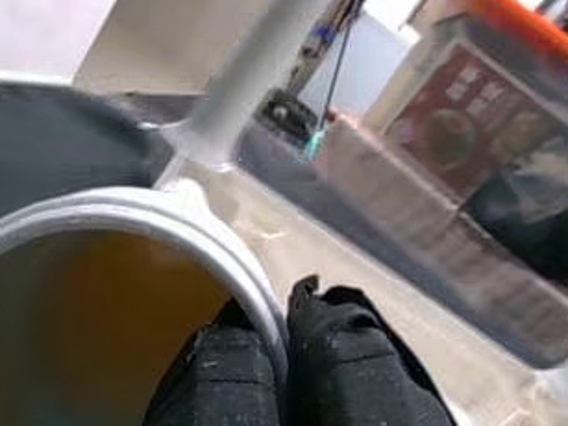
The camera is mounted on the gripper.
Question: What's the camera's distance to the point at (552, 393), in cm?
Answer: Roughly 54.2cm.

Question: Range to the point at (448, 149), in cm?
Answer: Depth: 116.2cm.

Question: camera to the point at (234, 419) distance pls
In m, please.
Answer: Estimated at 0.069m.

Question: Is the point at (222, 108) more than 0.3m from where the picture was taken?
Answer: yes

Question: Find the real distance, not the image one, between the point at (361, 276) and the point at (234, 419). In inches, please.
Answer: I get 16.9in.

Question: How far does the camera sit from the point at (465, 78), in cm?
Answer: About 115.4cm from the camera.

